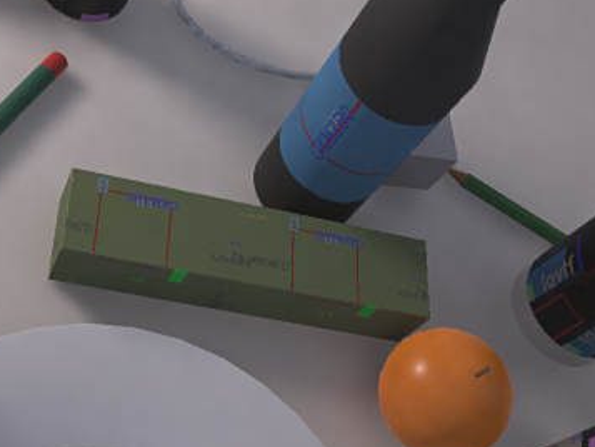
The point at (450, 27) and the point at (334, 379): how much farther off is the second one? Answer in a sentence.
The offset in depth of the point at (334, 379) relative to the point at (450, 27) is 0.103 m.
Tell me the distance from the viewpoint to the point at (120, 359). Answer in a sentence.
In camera coordinates, the point at (120, 359) has a depth of 0.464 m.
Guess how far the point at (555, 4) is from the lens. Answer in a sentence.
From the lens, the point at (555, 4) is about 0.713 m away.
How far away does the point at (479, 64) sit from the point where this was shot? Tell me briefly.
The camera depth at the point at (479, 64) is 0.438 m.
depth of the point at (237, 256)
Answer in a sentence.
From where the picture was taken, the point at (237, 256) is about 0.485 m away.
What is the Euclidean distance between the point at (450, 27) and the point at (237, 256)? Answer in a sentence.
The segment joining the point at (450, 27) and the point at (237, 256) has a length of 0.150 m.
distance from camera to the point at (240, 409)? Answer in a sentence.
Measured from the camera, the point at (240, 409) is 0.476 m away.
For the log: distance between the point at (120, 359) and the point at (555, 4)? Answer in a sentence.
As the crow flies, the point at (120, 359) to the point at (555, 4) is 0.419 m.
